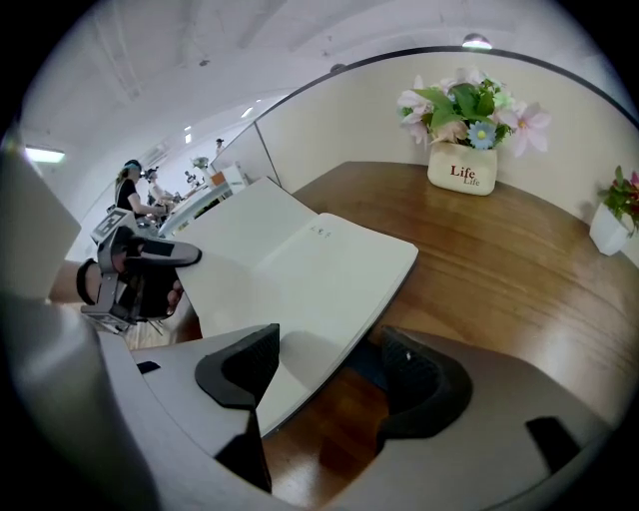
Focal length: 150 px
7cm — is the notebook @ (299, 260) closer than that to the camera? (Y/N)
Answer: N
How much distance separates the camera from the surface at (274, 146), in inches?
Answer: 23.8in.
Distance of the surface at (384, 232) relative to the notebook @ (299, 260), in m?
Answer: Roughly 0.107m in a straight line.
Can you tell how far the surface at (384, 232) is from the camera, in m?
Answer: Around 0.175m.
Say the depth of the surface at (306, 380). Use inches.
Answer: About 3.3in.
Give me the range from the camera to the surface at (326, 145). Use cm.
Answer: It's roughly 43.5cm from the lens.
